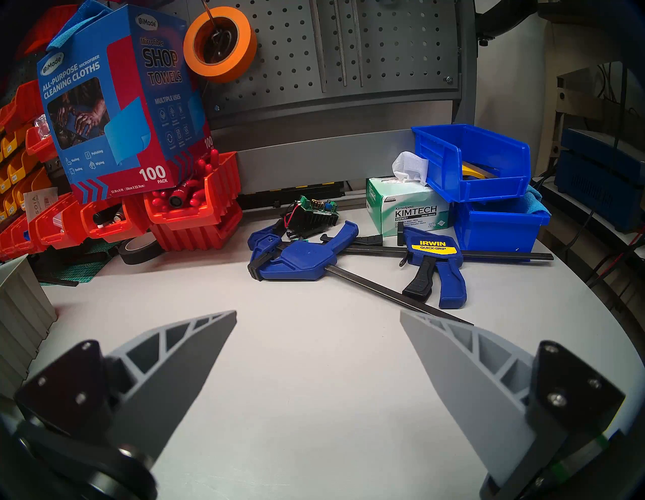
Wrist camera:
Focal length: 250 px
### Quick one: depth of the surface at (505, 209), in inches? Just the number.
12.1

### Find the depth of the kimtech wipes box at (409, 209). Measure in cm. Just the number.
39.6

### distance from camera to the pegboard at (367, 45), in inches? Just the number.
14.4

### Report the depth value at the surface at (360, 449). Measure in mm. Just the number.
170

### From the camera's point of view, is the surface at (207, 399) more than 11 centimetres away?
Yep

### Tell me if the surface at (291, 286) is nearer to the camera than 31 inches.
Yep

